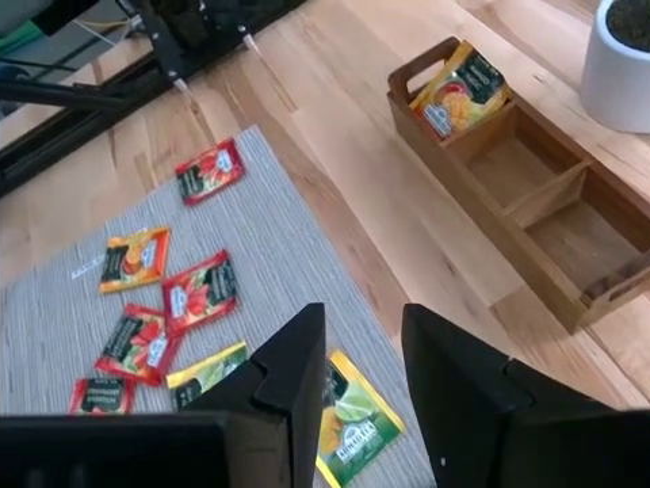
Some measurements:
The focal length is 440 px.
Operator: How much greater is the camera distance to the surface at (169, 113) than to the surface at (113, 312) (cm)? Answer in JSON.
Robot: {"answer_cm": 12.9}
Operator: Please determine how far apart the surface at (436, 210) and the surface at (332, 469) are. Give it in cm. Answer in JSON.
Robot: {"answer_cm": 21.8}
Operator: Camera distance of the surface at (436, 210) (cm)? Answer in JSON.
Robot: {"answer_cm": 37.5}
